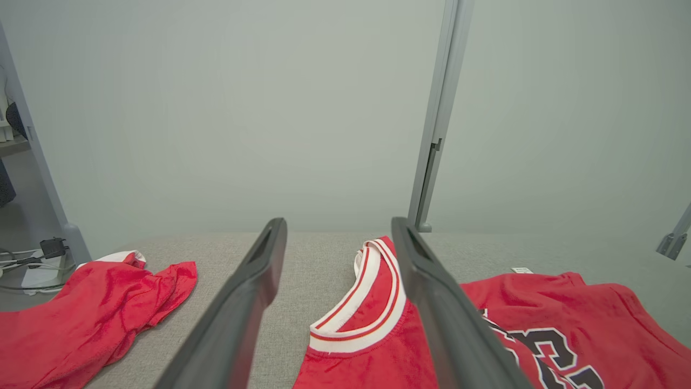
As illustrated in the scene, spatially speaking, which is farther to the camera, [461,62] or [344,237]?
[461,62]

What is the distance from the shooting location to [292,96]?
629 mm

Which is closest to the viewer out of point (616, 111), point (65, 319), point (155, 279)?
point (65, 319)

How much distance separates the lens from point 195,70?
581mm

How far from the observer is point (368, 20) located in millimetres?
583

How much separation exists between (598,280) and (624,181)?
2.203ft

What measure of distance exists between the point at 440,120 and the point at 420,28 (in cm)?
22.2

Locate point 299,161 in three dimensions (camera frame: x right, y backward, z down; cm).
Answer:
(-12.0, -69.3, -11.6)

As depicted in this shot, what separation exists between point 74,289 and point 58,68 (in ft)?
1.916

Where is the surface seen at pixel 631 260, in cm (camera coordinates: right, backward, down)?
(52.9, -46.2, 10.2)

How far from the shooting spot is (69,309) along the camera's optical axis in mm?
246

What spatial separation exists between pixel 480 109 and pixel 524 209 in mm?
361

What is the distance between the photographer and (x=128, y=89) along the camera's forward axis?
57.8 cm

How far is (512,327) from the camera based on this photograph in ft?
0.901

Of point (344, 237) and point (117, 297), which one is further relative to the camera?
point (344, 237)

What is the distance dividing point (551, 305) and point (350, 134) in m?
0.538

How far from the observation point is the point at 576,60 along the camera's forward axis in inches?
25.76

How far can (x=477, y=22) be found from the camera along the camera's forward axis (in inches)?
24.09

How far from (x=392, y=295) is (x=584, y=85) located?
82.3cm

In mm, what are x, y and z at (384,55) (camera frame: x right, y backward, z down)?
(91, -616, -352)

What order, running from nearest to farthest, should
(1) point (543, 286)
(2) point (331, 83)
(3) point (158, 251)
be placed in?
(1) point (543, 286)
(3) point (158, 251)
(2) point (331, 83)

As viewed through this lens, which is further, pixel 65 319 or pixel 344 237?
pixel 344 237

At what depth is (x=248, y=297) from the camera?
0.072 meters
